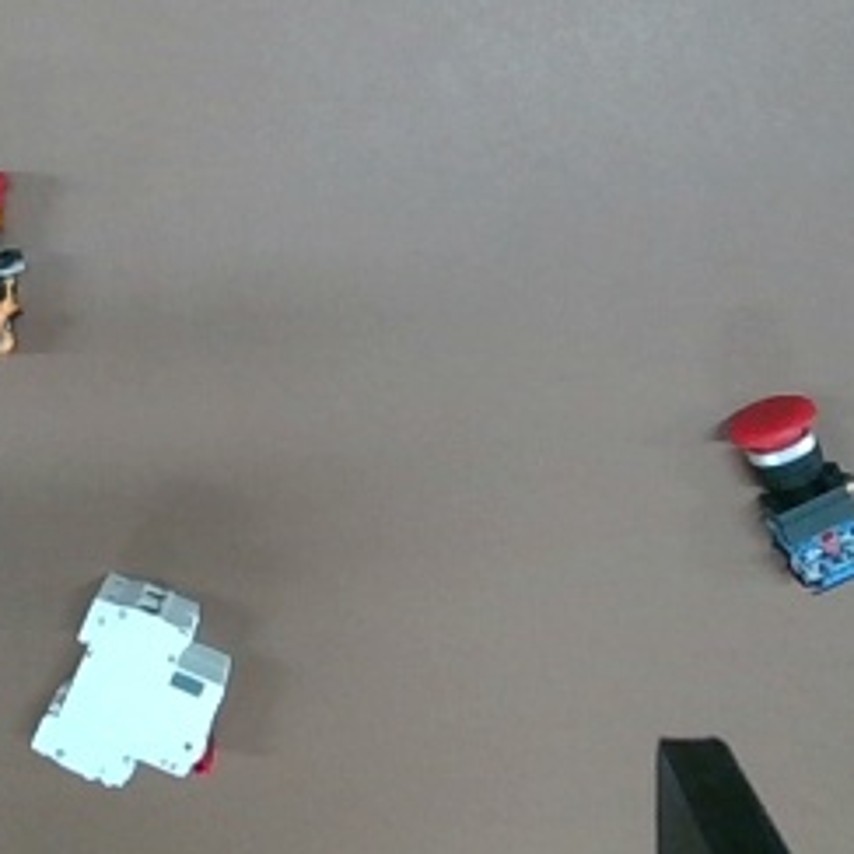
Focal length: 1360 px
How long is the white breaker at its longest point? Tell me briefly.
Looks like 8.3 cm.
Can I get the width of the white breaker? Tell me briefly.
About 5.9 cm across.
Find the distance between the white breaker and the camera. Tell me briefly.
56.9 cm, roughly.
